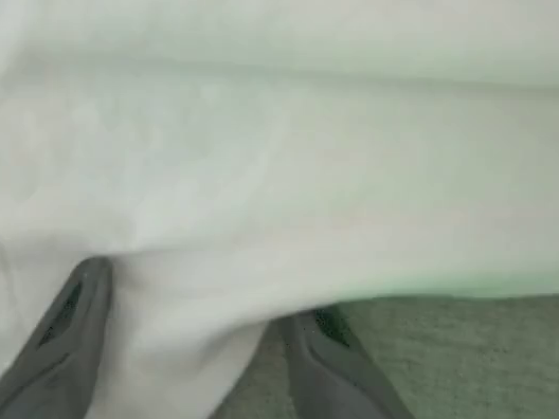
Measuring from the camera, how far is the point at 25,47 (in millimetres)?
79

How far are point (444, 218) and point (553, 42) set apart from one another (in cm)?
3.2

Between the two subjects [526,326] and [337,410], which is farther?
[526,326]

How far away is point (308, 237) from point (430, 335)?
2.7 cm

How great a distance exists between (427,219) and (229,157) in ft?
0.112

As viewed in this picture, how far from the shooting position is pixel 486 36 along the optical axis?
0.087 meters

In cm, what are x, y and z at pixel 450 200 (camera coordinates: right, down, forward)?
(2.7, -0.1, 9.2)

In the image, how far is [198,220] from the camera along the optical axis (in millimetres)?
88

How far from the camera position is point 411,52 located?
0.086 m

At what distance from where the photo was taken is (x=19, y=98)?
0.084m

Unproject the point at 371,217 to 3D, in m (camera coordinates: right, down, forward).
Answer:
(0.015, 0.001, 0.090)

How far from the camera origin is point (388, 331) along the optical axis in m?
0.093

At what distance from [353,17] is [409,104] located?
0.018m

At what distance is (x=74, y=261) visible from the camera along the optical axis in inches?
3.43

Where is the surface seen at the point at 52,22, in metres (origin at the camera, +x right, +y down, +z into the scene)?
(-0.036, -0.029, 0.077)

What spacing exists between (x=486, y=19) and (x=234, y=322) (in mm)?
62

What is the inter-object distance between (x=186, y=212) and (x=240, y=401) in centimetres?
3.4

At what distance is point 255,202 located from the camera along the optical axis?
88 millimetres

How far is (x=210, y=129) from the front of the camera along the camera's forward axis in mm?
89
